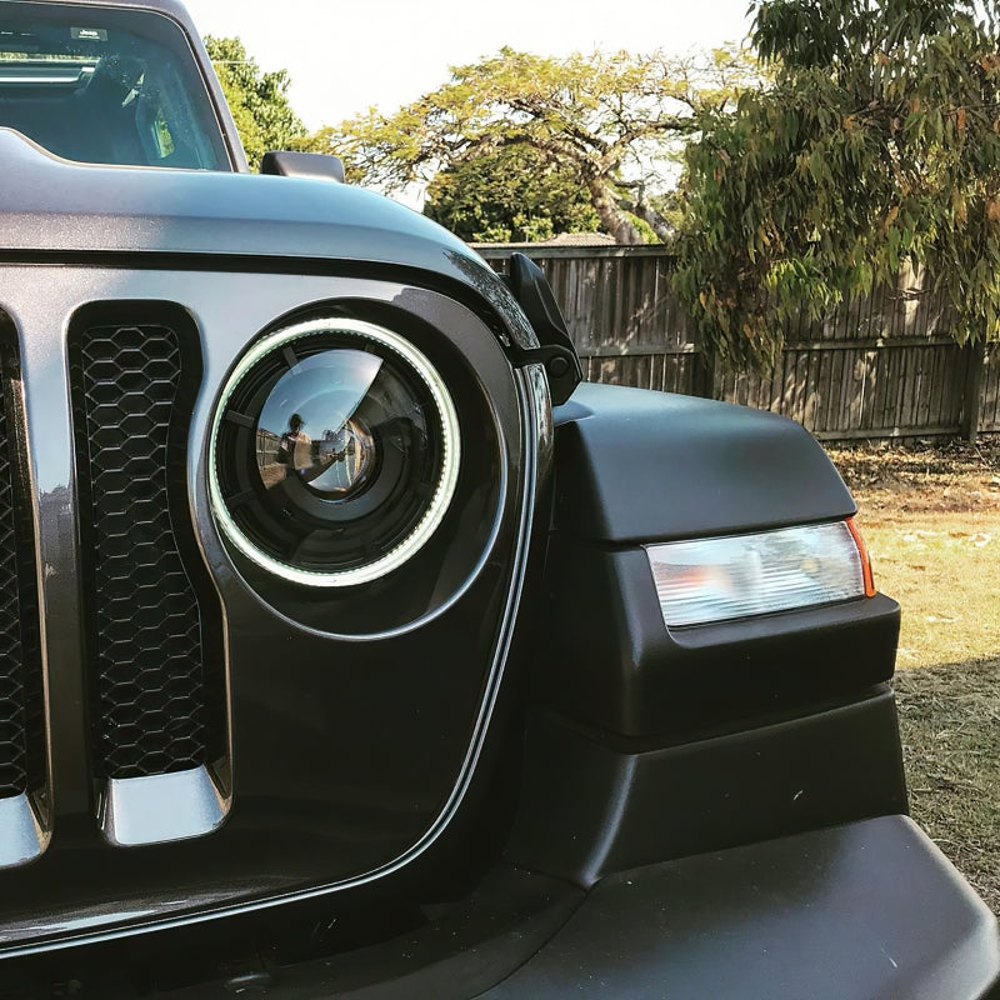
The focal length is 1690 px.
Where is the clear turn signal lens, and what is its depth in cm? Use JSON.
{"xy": [759, 574], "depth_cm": 127.8}
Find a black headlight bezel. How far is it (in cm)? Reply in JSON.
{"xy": [459, 516], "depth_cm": 119.6}
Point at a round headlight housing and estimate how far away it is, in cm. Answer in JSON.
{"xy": [334, 453], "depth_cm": 114.0}
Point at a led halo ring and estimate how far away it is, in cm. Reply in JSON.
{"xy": [441, 483], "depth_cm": 118.6}
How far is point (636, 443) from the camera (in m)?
1.290
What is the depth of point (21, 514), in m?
1.084
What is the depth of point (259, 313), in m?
1.113
